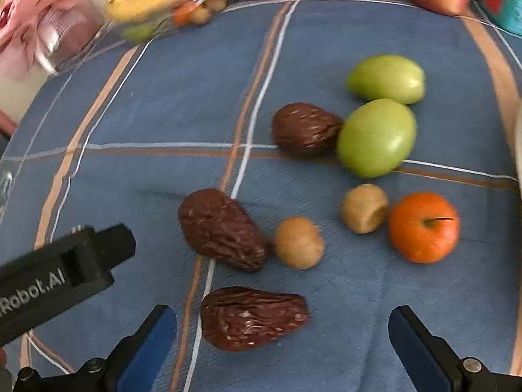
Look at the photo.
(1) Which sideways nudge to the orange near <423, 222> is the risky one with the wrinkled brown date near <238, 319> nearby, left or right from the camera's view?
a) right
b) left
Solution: b)
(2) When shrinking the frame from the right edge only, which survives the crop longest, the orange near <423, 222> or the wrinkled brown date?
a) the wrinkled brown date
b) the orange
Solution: a)
